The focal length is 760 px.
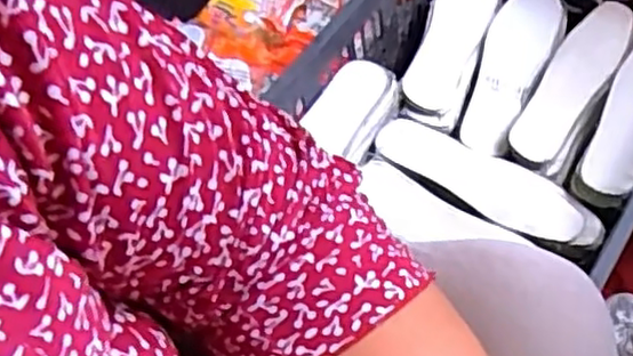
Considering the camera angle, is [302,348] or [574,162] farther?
[574,162]

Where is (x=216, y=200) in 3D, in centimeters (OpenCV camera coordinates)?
(-3.6, 0.9, 30.3)

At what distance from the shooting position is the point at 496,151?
0.758 m

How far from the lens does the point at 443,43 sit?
0.840 meters

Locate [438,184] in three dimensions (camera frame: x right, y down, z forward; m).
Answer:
(0.121, 0.006, 0.748)

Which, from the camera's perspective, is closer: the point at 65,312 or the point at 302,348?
the point at 65,312

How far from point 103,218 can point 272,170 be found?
82mm

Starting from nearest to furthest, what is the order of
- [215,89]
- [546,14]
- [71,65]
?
[71,65], [215,89], [546,14]

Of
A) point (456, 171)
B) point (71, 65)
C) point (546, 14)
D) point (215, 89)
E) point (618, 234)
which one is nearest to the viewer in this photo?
point (71, 65)

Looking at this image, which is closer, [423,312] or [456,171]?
[423,312]

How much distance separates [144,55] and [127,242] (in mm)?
64

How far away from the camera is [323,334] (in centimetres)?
32.8

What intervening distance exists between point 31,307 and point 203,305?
0.096m

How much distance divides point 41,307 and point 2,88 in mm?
67

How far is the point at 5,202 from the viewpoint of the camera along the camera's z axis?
0.759ft

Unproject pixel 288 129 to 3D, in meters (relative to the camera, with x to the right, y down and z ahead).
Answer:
(-0.011, -0.022, 0.357)

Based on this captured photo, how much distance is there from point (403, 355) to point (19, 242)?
158 millimetres

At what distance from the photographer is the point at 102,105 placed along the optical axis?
0.253m

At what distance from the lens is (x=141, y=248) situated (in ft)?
0.947

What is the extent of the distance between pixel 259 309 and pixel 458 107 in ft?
1.711

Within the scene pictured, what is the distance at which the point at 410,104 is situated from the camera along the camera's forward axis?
79.9cm

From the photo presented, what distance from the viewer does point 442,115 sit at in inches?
31.29

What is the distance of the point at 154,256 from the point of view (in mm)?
295
